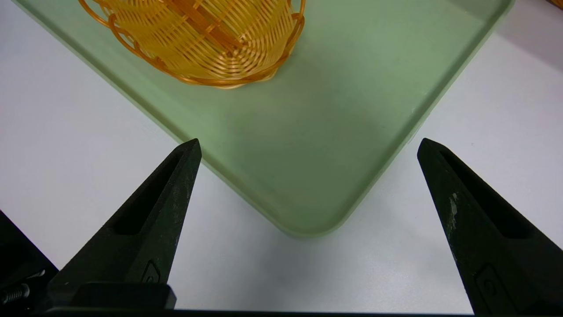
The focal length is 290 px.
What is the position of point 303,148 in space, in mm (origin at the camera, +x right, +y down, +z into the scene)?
(15, -10, 223)

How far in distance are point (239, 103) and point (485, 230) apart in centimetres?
19.2

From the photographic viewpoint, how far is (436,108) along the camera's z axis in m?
0.221

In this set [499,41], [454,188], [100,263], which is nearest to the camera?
[100,263]

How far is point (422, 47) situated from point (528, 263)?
0.679ft

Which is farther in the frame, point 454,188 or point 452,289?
point 452,289

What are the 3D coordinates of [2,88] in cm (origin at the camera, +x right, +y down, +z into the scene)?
(-25.2, -6.4, 25.4)

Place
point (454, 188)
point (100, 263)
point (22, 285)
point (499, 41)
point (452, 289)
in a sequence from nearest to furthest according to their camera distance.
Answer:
1. point (100, 263)
2. point (454, 188)
3. point (452, 289)
4. point (499, 41)
5. point (22, 285)

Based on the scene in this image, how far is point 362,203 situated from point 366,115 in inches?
2.70

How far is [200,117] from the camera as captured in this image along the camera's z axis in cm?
23.3

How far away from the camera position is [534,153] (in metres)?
0.210

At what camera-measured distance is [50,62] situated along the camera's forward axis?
254 mm

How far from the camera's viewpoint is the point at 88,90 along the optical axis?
0.810 feet

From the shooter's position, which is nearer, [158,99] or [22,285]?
[158,99]

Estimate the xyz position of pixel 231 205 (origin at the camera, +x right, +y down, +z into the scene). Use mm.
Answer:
(-41, 35, 221)

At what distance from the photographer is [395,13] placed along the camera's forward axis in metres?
0.234

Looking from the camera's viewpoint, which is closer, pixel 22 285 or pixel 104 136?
pixel 104 136

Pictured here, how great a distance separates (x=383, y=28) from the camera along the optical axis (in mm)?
233

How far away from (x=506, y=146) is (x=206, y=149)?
0.230 meters

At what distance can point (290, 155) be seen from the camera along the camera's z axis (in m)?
0.223

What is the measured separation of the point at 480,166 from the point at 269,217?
0.163 metres

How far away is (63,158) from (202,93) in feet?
0.430

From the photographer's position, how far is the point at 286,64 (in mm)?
235
